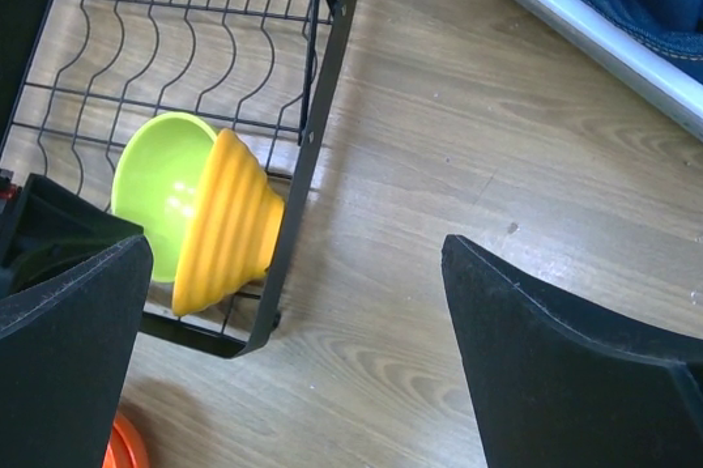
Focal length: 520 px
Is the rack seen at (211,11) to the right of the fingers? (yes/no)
No
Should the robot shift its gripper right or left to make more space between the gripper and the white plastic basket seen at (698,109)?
left
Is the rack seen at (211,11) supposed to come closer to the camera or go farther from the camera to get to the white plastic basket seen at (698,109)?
closer
